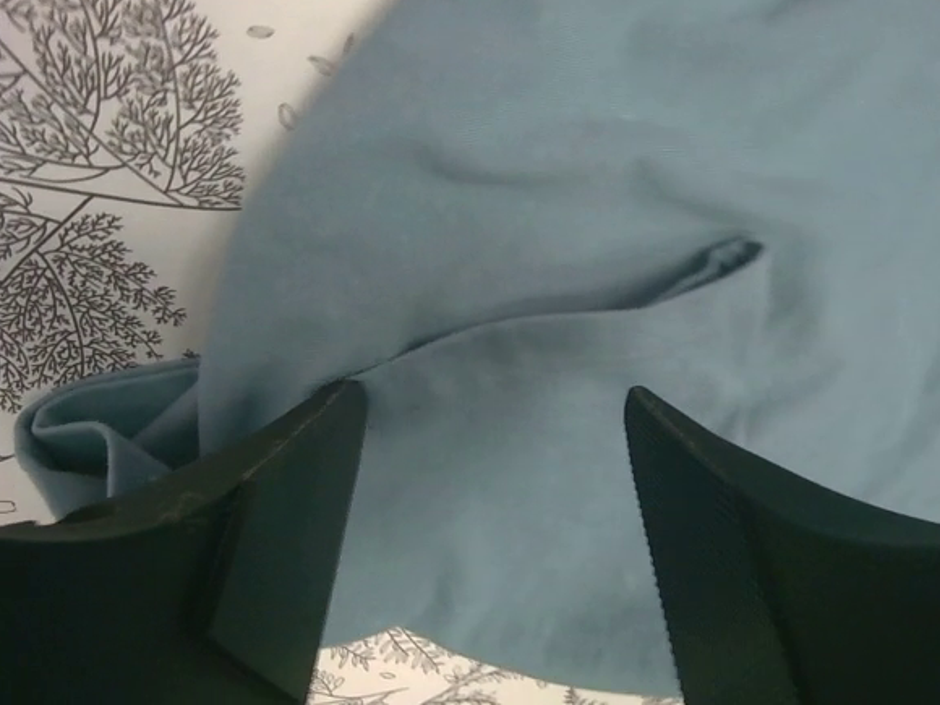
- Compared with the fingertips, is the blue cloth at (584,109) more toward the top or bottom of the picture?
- Top.
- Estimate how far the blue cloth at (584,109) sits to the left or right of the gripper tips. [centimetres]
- 2.3 cm to the right.
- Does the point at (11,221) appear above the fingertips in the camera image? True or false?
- True.
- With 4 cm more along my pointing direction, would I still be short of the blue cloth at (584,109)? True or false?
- true
